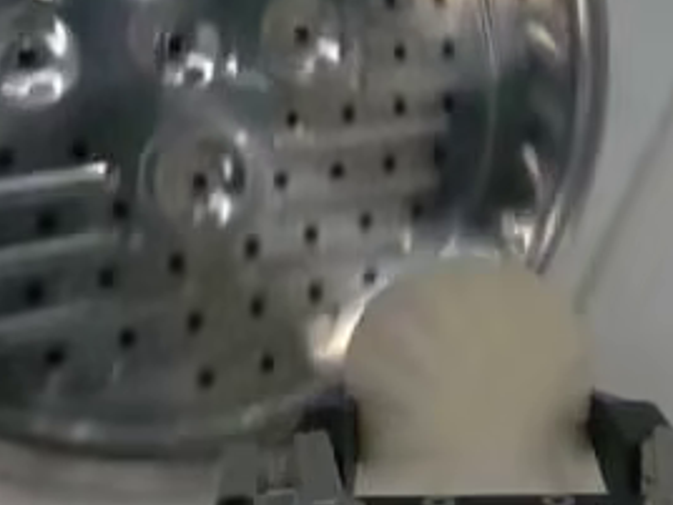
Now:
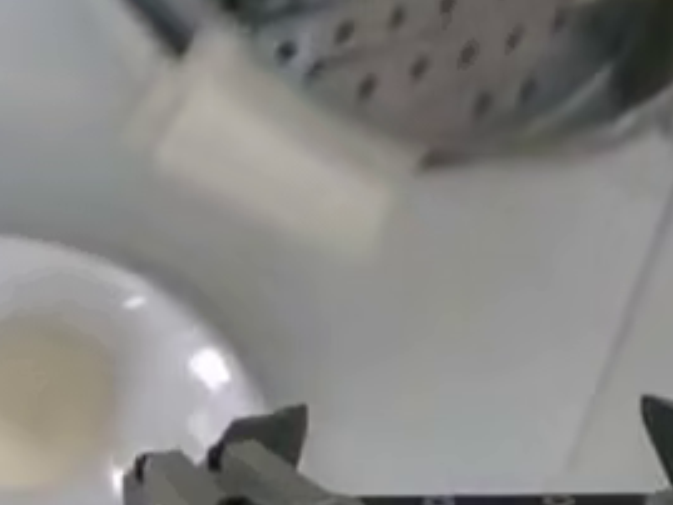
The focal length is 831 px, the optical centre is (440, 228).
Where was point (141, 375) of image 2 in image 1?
out of view
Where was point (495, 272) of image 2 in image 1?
out of view
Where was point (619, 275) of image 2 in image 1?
out of view
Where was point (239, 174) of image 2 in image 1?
out of view
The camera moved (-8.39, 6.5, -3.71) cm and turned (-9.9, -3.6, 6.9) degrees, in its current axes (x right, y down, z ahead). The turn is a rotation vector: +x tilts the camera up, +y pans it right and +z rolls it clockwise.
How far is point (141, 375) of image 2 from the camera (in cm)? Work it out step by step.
In image 1: out of view, so can't triangulate
Depth by eye ~ 43.1 cm
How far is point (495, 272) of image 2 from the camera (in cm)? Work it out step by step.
In image 1: out of view, so can't triangulate
Depth by eye ~ 53.2 cm
